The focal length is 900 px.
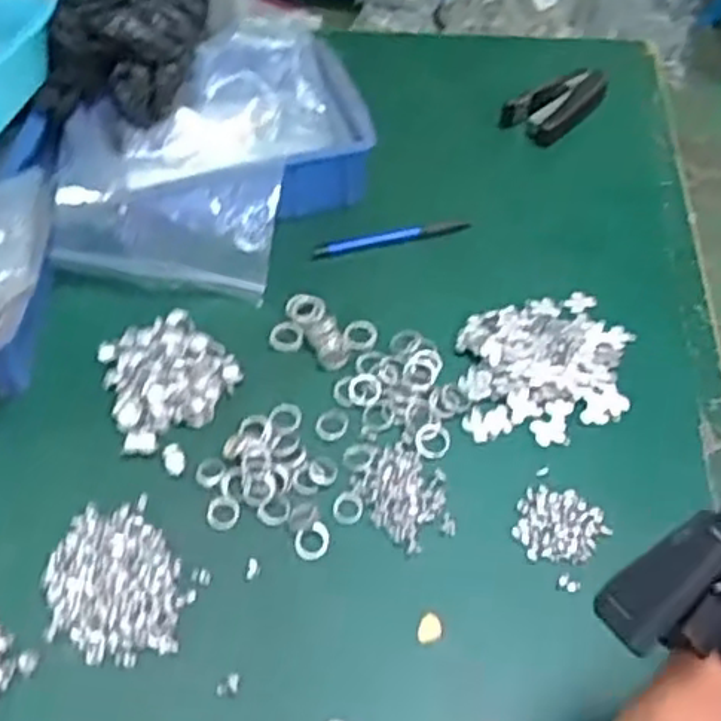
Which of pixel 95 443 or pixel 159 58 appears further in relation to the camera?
pixel 159 58

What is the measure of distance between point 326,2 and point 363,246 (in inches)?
80.65

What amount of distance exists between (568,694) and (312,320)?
0.33 meters

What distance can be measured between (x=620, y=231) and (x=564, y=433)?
23.7 cm

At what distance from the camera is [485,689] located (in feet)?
1.78

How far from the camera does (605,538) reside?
597 millimetres

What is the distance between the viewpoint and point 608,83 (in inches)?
35.08

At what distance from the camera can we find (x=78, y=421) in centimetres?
66.8

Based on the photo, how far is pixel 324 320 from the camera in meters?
0.70

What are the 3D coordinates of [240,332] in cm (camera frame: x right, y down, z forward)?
(-9.5, -2.3, 71.7)

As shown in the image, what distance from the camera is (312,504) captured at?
619 millimetres

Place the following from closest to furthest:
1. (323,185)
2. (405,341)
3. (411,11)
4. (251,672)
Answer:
(251,672)
(405,341)
(323,185)
(411,11)

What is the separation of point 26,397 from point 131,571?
173 millimetres

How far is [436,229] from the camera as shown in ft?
2.58

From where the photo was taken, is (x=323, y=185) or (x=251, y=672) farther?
(x=323, y=185)

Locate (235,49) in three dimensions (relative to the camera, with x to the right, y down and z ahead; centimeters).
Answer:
(-11.2, -28.0, 81.0)

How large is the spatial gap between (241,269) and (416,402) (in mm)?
190

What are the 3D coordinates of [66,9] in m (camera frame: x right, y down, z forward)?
(-0.248, -0.296, 0.762)

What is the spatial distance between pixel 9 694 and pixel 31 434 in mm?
181

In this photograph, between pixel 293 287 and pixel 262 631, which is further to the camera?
pixel 293 287

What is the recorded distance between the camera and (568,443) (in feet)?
2.11

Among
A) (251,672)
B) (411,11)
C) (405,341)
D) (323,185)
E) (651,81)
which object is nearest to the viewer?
(251,672)

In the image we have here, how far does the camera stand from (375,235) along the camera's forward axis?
773mm
